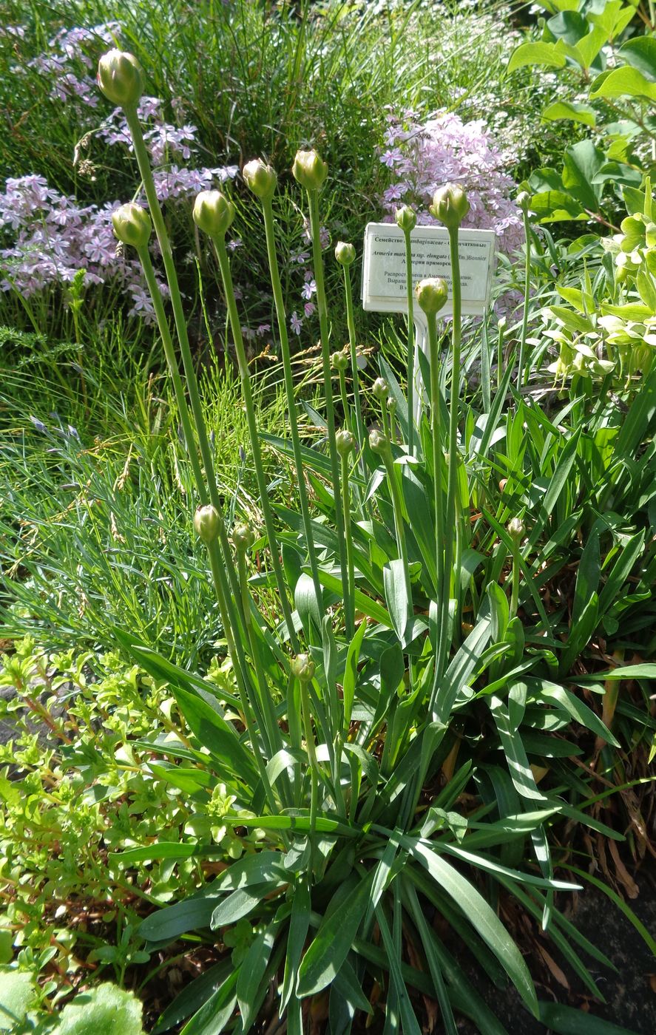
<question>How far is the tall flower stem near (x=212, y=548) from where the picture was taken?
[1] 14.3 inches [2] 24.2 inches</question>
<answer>2</answer>
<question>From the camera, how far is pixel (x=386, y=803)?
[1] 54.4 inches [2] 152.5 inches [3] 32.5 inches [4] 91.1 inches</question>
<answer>3</answer>
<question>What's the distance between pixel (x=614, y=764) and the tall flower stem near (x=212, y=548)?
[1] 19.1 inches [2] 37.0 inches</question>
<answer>1</answer>
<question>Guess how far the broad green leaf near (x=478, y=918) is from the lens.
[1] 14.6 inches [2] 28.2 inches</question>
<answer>2</answer>
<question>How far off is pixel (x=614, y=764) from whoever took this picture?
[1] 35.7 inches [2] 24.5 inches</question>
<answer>1</answer>
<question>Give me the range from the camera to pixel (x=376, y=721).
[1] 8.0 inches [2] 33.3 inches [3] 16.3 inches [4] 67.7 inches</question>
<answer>2</answer>
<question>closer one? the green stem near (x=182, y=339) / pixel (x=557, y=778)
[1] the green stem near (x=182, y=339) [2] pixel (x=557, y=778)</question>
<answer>1</answer>
